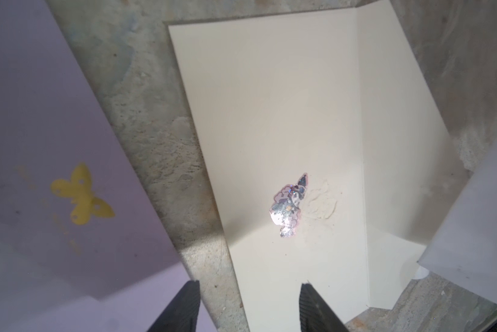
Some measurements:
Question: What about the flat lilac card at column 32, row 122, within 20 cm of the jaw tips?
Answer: yes

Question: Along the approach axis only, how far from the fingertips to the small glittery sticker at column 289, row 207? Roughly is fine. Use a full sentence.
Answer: Depth-wise, along the approach, the small glittery sticker at column 289, row 207 lies in front of the fingers by 5 cm.

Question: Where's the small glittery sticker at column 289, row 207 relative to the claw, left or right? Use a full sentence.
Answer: To reach the small glittery sticker at column 289, row 207, the hand has to go right.

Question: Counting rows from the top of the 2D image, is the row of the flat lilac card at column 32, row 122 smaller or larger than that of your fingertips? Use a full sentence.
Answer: The row number is smaller for the flat lilac card at column 32, row 122.

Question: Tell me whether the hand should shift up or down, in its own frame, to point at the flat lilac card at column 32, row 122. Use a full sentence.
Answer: In the end effector's frame, pointing straight at the flat lilac card at column 32, row 122 requires the gripper to move up.

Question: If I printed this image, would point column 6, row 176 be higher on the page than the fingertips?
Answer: Yes.

